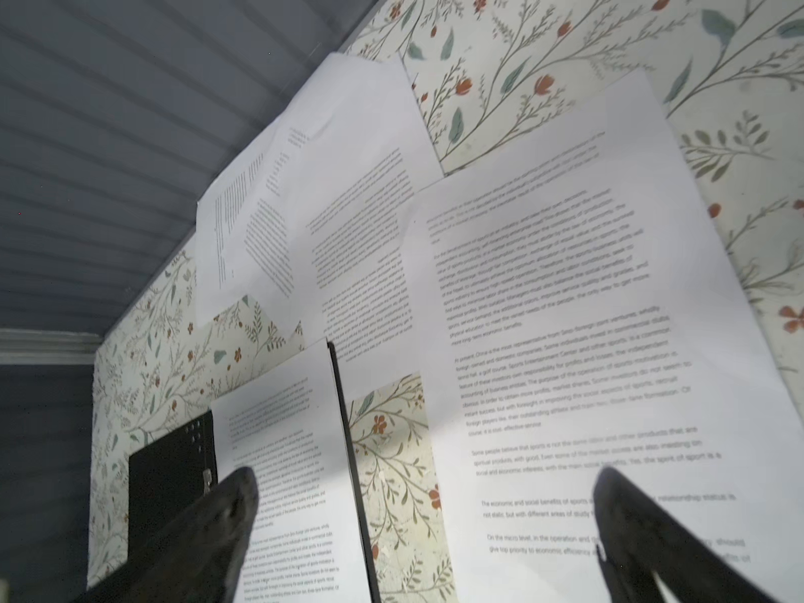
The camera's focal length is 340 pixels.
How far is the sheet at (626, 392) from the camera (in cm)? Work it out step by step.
Real size ≈ 21.3 cm
Edge pixels: (438, 476), (760, 334)
Size in the image = sqrt((760 - 438)^2 + (476 - 334)^2) = 352 px
Distance = focal length * real size / size in the image = 340 * 21.3 / 352 = 20.6 cm
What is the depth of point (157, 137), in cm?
45.6
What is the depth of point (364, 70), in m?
0.38
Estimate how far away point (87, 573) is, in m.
0.60
